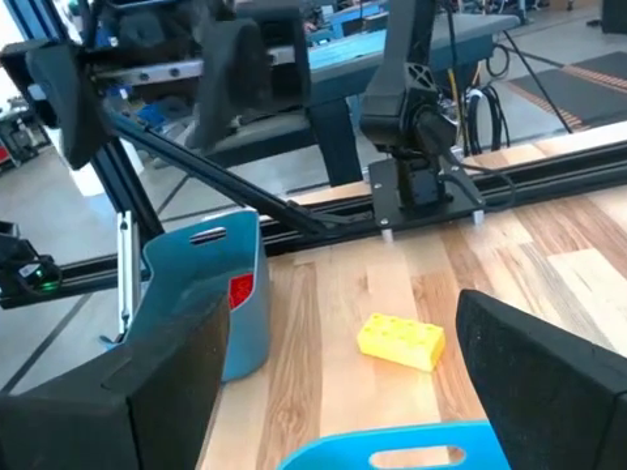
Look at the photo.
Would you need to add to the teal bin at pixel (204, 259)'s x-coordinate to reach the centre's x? yes
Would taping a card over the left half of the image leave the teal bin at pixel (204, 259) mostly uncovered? no
